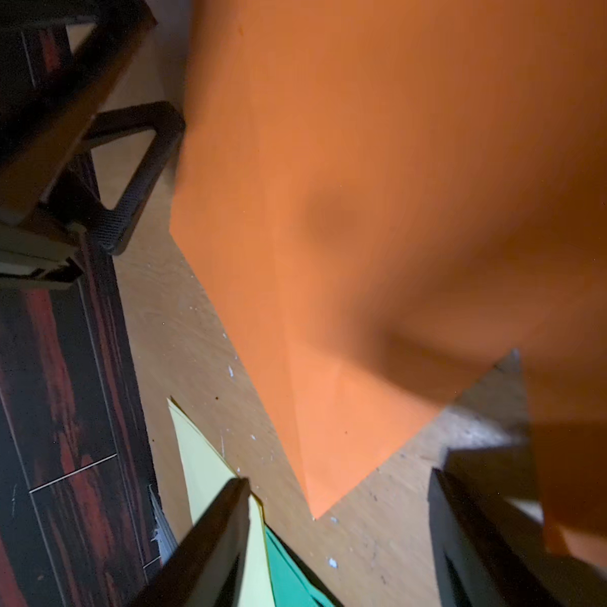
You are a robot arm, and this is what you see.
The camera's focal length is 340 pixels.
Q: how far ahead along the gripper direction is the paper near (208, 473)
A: approx. 5.3 in
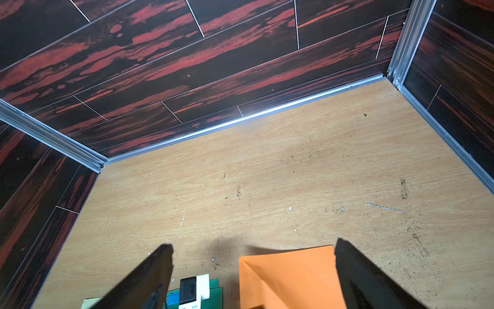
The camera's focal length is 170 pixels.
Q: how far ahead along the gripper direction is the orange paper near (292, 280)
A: approx. 5.2 in
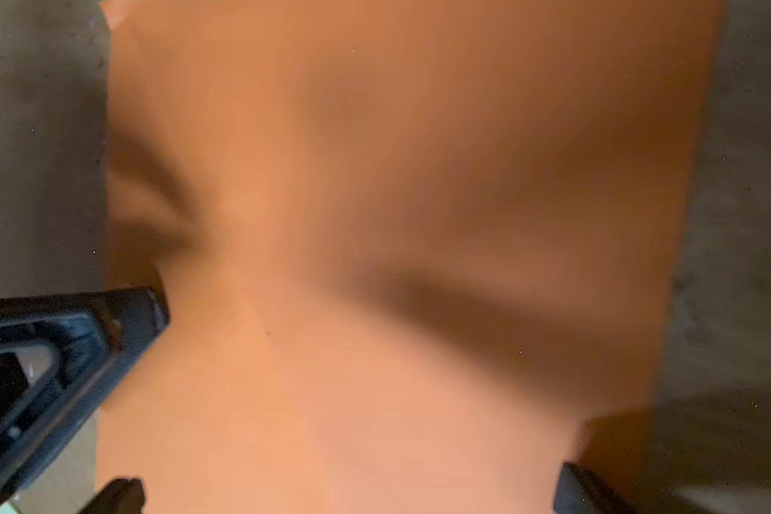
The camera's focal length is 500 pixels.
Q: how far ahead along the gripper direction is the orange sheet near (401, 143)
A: approx. 2.0 in
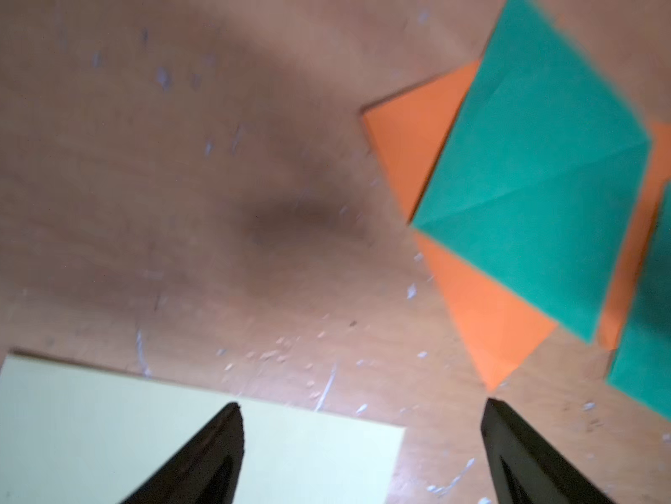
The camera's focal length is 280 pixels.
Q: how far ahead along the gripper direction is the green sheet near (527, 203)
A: approx. 5.5 in
